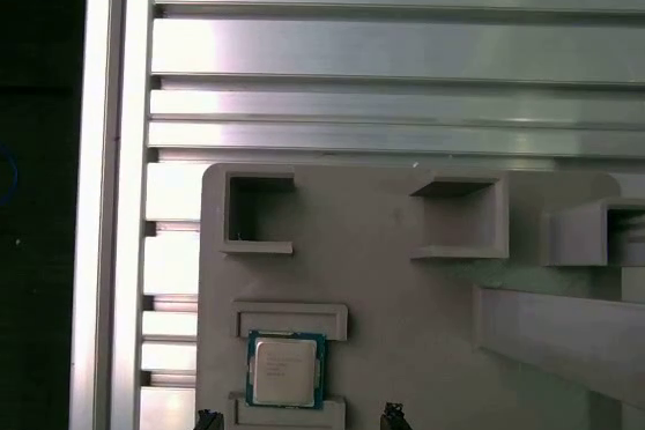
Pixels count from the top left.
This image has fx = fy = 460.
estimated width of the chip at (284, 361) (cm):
4
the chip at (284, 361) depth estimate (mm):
221
